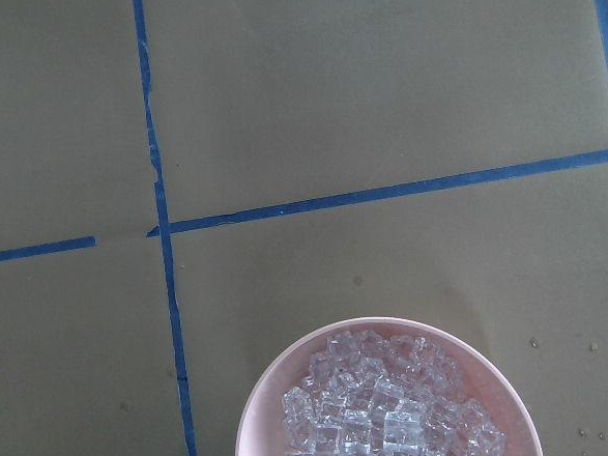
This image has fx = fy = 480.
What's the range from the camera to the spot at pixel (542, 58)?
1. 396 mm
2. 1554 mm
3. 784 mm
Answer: 1
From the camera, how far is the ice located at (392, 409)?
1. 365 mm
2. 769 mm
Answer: 1
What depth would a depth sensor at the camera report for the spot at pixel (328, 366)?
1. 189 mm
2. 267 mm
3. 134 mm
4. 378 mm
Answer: 4
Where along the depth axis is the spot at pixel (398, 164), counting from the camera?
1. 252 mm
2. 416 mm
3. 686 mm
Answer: 2
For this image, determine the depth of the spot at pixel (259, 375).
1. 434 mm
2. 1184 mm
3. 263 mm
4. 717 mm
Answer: 1
